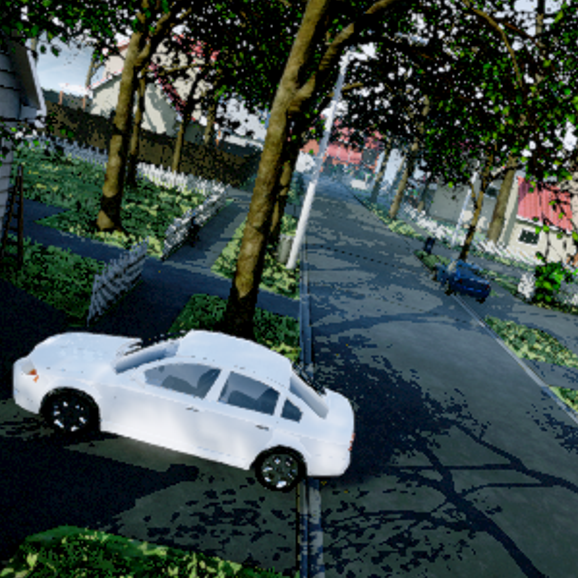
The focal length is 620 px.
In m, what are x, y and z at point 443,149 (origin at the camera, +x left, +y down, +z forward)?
(-3.39, -2.97, 13.23)

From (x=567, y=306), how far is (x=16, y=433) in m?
29.0

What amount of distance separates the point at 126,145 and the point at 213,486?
13.5 meters

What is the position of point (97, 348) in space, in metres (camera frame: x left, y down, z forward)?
(2.53, 0.84, 8.60)

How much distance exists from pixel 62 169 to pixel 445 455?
24.4 m

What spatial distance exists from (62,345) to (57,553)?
3.15m

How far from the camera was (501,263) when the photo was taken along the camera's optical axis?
4521 cm

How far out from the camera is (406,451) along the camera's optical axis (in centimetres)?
1037

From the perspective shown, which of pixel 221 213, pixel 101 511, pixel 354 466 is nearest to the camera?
pixel 101 511

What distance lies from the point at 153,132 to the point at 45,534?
41076mm

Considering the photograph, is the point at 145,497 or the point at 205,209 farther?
the point at 205,209

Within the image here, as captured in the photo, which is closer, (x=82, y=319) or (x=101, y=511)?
(x=101, y=511)

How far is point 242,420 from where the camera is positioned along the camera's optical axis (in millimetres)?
7999

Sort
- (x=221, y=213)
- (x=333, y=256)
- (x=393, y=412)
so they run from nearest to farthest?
(x=393, y=412)
(x=333, y=256)
(x=221, y=213)

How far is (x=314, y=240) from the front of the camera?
30984mm

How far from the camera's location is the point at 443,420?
1212 centimetres

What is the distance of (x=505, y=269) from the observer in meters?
41.9

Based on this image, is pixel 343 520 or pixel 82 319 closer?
pixel 343 520

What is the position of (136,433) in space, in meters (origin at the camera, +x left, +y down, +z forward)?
(1.91, 1.88, 8.08)

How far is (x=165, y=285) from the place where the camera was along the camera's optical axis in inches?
631

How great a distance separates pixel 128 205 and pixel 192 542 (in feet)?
62.4

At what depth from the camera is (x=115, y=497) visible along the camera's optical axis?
7179 millimetres

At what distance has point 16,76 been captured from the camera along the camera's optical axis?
36.0 ft
